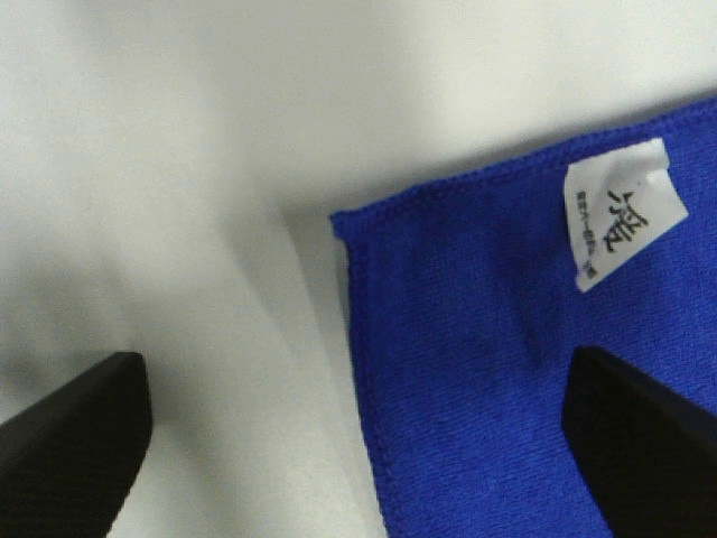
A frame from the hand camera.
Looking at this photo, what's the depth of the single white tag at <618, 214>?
122 mm
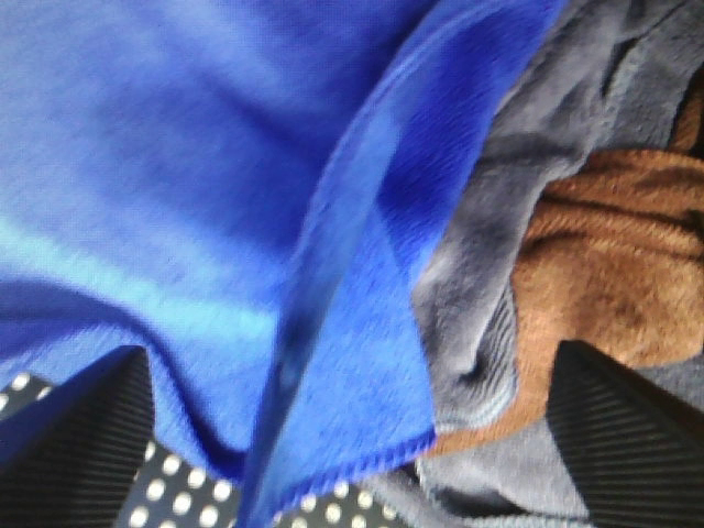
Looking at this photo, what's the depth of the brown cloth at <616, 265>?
154 mm
